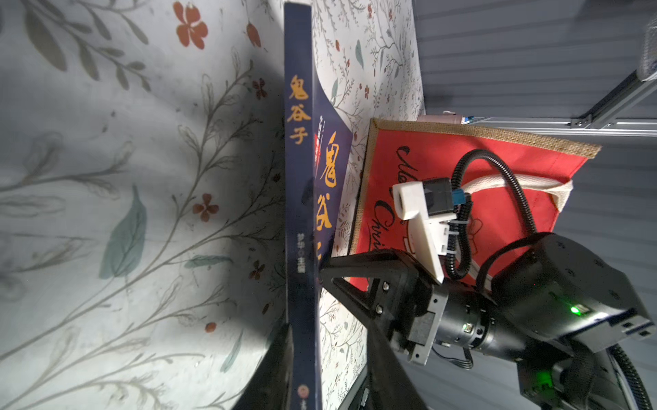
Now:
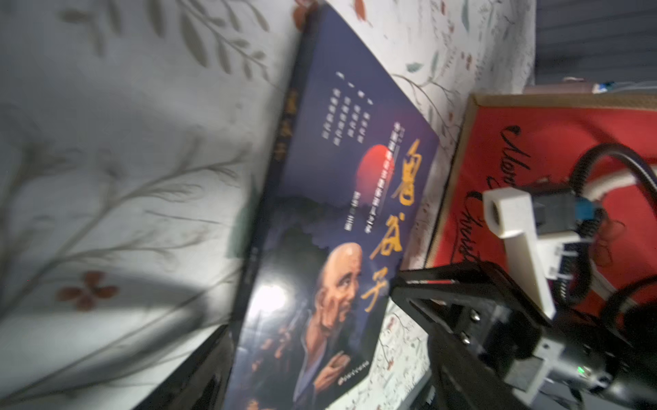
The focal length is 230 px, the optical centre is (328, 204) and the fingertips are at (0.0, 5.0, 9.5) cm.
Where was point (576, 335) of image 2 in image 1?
[460, 297]
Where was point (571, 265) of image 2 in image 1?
[455, 243]
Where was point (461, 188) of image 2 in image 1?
[370, 195]
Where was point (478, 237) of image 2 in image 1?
[386, 240]
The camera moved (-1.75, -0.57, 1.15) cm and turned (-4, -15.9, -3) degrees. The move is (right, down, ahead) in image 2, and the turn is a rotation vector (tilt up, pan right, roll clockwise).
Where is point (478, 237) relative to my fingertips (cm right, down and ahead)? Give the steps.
In image 1: (386, 240)
Lens distortion: small
With the camera's turn undone = (386, 240) rotated by (4, 15.9, 3) degrees = (458, 232)
Disparity in x = 458 − 478 = -20 px
Pixels from centre = 458 − 328 = 130 px
Depth = (focal length × move right − pixels from centre × move ahead) ÷ disparity = (230 × (-1.75) − 130 × 1.15) ÷ (-20) = (-402.5 − 149.5) ÷ (-20) = -552 ÷ (-20) = 27.6 cm
Right of the camera ≈ 18.0 cm
Down from the camera ≈ 3.7 cm
Offset = (right, down, depth) − fingertips = (18.0, 3.7, 27.6) − (0.0, 5.0, 9.5) = (18.0, -1.3, 18.1) cm
Is that point where the fingertips would close? no
